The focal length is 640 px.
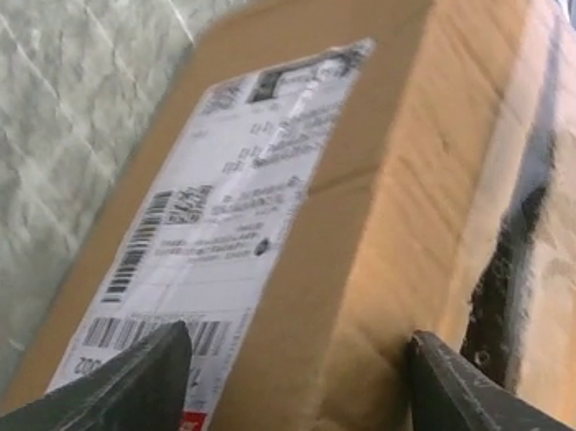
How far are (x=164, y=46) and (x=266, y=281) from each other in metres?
0.160

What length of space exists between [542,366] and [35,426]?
14.0cm

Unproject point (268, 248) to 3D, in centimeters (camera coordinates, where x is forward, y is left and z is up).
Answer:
(16.1, 0.5, -0.8)

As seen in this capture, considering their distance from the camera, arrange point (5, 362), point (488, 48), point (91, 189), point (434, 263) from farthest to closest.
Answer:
point (91, 189) > point (5, 362) > point (488, 48) > point (434, 263)

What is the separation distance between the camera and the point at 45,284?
0.225m

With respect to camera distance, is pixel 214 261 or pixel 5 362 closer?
pixel 214 261

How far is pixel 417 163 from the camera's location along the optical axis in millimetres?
158

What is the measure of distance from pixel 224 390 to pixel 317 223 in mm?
45

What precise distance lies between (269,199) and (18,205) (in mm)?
101

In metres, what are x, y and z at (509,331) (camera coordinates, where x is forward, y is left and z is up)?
(0.169, -0.060, -0.032)

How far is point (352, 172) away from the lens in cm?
15.7

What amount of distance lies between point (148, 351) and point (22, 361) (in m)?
0.111

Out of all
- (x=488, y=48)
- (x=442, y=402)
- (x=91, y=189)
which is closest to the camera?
(x=442, y=402)

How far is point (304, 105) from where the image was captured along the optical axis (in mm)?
190

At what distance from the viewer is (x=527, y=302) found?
0.582ft

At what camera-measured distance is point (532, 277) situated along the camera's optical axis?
0.182m

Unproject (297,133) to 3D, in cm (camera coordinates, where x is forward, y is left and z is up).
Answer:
(18.4, -0.3, 2.3)

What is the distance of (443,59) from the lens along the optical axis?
0.173m

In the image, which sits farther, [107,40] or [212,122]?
[107,40]

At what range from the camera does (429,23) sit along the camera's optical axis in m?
0.173

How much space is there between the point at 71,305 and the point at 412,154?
12.4 centimetres

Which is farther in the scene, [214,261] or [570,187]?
[570,187]

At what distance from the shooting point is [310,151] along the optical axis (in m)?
0.174
